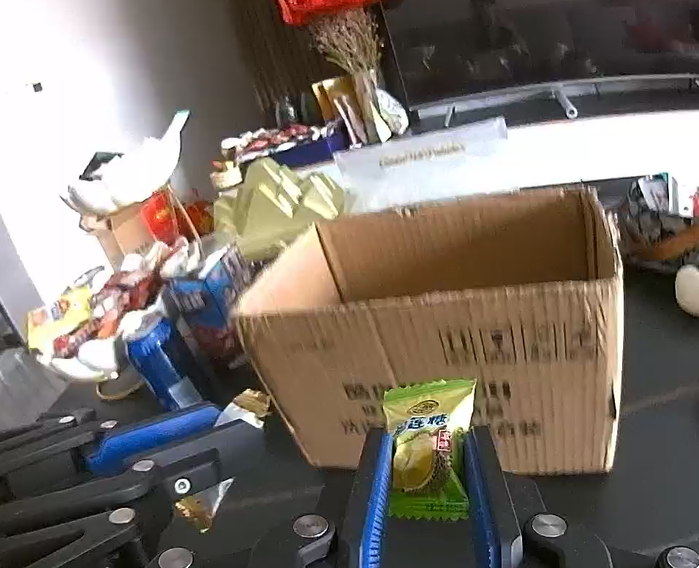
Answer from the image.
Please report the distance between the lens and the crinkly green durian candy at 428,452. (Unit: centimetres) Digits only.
11.5
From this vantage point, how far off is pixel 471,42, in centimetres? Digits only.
138.6
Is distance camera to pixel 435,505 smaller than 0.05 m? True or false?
false
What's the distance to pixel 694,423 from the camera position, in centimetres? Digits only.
24.4
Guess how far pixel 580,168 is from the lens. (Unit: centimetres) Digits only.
122.8
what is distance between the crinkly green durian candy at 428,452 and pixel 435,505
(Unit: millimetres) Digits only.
15
